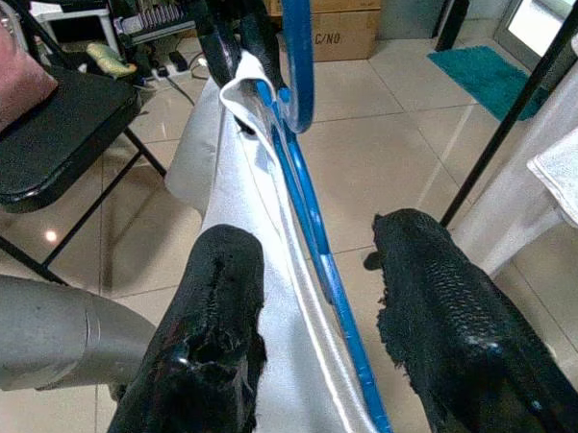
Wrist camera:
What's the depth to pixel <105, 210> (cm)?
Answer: About 114.5 centimeters
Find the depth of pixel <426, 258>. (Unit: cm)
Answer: About 7.5 centimeters
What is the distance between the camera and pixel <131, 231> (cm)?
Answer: About 110.9 centimeters
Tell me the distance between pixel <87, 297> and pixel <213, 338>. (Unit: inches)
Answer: About 14.9 inches
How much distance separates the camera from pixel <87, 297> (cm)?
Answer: About 38.8 centimeters
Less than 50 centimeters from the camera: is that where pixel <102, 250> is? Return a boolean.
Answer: False
